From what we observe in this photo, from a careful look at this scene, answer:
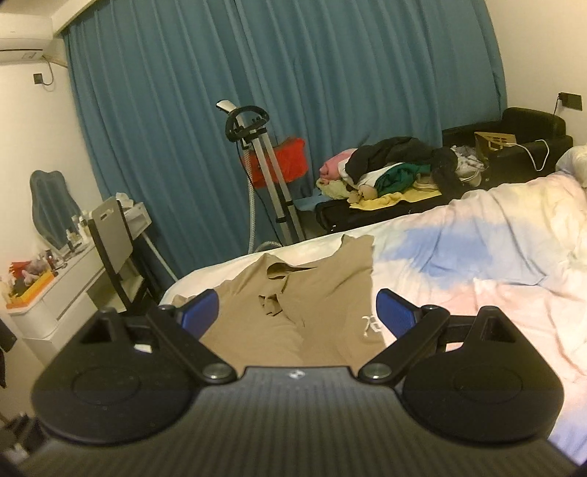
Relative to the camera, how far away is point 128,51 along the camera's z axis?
1.362 metres

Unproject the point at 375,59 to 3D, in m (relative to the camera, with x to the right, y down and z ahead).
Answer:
(0.479, -1.055, 1.399)

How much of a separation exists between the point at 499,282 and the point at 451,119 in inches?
59.90

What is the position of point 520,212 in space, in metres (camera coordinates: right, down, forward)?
(0.575, -0.046, 0.532)

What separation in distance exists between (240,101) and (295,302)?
4.678 feet

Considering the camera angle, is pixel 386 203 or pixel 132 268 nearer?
pixel 386 203

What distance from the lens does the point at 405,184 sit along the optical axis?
1232mm

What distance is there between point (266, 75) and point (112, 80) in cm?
120.9

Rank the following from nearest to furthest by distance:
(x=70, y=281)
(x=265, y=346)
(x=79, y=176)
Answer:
(x=265, y=346)
(x=70, y=281)
(x=79, y=176)

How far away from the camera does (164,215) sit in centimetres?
192.0

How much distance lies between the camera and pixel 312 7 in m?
1.260

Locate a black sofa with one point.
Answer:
[506, 147]

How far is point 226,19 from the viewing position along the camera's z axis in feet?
4.295

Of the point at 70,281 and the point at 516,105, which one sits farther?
the point at 516,105

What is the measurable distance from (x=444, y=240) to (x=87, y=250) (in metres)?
1.574

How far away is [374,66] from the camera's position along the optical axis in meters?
1.423

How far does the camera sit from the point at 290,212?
56.66 inches

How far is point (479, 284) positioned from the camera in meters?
0.449
